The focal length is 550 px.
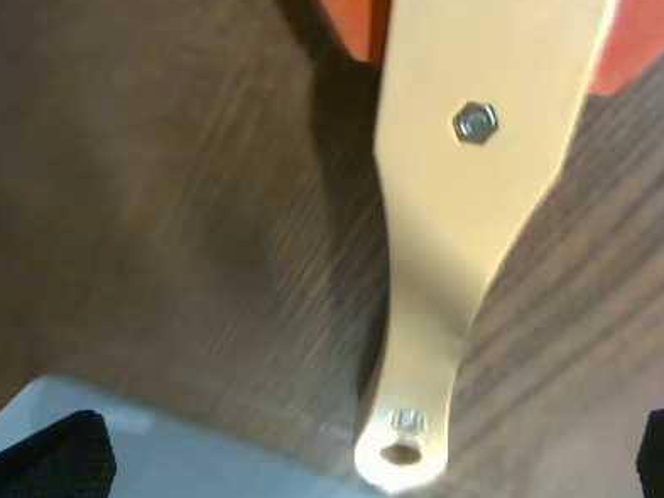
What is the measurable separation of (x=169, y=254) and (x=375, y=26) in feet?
0.259

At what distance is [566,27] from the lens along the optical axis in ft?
0.259

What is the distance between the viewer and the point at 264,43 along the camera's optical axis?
0.354 ft

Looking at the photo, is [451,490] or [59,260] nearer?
[59,260]

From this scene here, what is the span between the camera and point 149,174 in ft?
0.419

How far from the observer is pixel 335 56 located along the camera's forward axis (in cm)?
10.7

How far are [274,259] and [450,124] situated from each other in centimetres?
6.1

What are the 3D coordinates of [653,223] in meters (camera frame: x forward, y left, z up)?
(0.114, -0.070, 0.005)

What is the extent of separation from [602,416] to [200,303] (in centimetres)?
11.2

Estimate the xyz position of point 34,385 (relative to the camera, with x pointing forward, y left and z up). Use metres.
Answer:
(0.162, 0.084, -0.039)

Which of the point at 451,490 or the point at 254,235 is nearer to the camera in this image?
the point at 254,235

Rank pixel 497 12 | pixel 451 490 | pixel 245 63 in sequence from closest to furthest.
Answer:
1. pixel 497 12
2. pixel 245 63
3. pixel 451 490

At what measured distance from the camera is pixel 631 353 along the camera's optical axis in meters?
0.133

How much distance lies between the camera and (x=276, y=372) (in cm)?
15.5

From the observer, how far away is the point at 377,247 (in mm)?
128

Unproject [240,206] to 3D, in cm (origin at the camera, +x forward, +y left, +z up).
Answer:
(12.8, 2.1, 1.0)

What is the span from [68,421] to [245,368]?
70 millimetres

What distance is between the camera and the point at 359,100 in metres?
0.111

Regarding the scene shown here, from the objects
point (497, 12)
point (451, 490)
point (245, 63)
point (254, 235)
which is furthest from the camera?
point (451, 490)

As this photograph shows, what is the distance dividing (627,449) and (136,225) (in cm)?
14.6

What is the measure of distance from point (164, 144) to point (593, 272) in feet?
0.332

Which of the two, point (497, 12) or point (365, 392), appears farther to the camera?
point (365, 392)

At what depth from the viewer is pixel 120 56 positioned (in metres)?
0.114
